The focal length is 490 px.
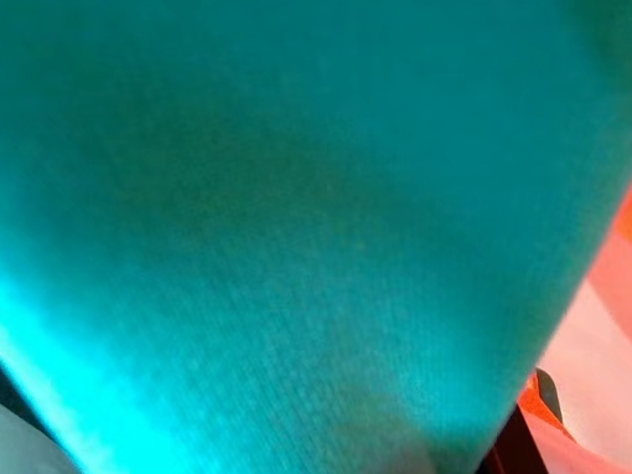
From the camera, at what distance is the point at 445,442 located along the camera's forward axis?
0.198 ft

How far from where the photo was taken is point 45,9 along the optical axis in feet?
0.182

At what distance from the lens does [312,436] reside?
0.055 meters

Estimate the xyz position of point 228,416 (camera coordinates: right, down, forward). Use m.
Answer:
(-0.010, 0.020, 0.054)

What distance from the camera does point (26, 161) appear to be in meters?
0.056

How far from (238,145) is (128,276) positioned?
0.019 meters

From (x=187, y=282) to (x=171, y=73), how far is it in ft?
0.080

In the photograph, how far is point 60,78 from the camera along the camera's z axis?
2.22 inches

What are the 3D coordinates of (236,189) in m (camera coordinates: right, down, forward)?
(-0.009, -0.006, 0.057)

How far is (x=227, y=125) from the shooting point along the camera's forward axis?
5.8cm

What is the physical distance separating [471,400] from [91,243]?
50 millimetres

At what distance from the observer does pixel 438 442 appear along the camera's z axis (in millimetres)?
60

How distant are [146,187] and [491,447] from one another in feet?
0.176

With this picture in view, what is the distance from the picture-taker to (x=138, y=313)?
5.4 centimetres

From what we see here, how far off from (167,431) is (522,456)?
45 mm

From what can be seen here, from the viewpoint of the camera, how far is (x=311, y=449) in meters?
0.055

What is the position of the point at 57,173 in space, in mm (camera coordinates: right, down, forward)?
(-29, -7, 56)
